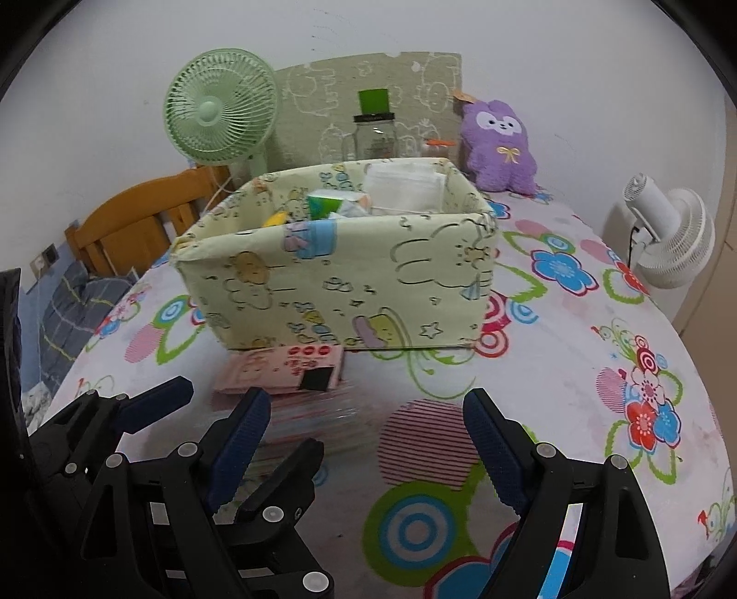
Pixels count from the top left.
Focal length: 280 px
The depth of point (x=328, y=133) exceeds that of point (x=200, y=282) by 37.2 centimetres.
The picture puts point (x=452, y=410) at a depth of 15.5 centimetres.
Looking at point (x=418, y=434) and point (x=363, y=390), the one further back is point (x=363, y=390).
